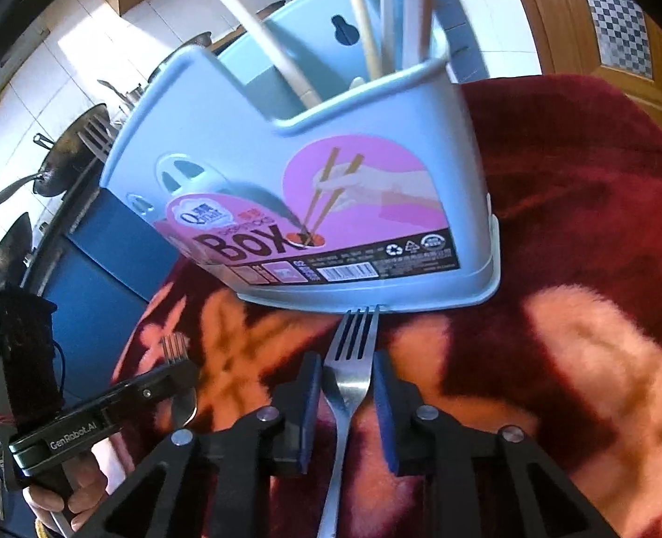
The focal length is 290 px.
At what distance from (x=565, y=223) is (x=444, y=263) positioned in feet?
0.27

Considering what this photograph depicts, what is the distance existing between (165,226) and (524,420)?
7.54 inches

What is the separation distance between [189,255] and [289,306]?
2.88 inches

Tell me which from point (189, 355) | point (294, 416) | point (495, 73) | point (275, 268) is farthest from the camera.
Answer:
point (495, 73)

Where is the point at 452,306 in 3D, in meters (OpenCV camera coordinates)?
(0.056, 0.017, 0.123)

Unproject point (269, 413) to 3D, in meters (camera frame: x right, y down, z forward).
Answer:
(-0.019, 0.044, 0.079)

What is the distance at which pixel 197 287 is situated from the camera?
263 millimetres

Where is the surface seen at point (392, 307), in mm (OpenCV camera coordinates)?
(30, 19, 139)

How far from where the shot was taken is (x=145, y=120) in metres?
0.07

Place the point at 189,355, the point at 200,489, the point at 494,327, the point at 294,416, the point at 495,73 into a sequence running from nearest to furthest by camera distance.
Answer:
1. the point at 200,489
2. the point at 294,416
3. the point at 494,327
4. the point at 189,355
5. the point at 495,73

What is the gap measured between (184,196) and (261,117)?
0.06 meters

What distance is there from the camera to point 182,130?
0.07 m

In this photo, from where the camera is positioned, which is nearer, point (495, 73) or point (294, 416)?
point (294, 416)

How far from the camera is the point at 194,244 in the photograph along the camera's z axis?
0.15m

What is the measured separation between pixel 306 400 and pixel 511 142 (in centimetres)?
21.9

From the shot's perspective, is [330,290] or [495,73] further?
[495,73]

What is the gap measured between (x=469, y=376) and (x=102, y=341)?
770 mm

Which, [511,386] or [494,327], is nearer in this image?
[511,386]

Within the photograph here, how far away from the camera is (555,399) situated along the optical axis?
0.07 metres

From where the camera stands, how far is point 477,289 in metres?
0.12

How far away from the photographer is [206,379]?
6.73 inches

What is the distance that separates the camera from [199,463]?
62 millimetres

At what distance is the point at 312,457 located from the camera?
4.12 inches
